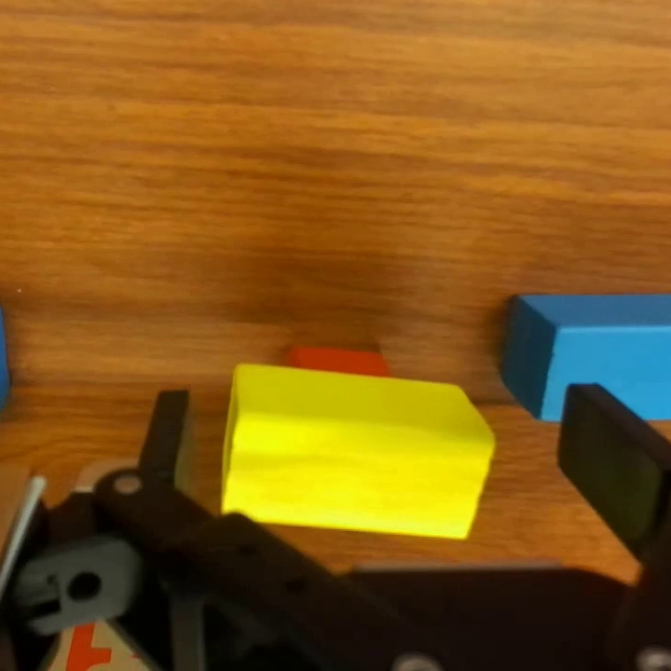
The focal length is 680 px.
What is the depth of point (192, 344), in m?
0.209
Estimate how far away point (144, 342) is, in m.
0.208
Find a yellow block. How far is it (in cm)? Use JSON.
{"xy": [357, 457], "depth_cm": 15.5}
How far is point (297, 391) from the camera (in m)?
0.163
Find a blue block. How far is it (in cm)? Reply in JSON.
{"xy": [664, 359], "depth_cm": 17.7}
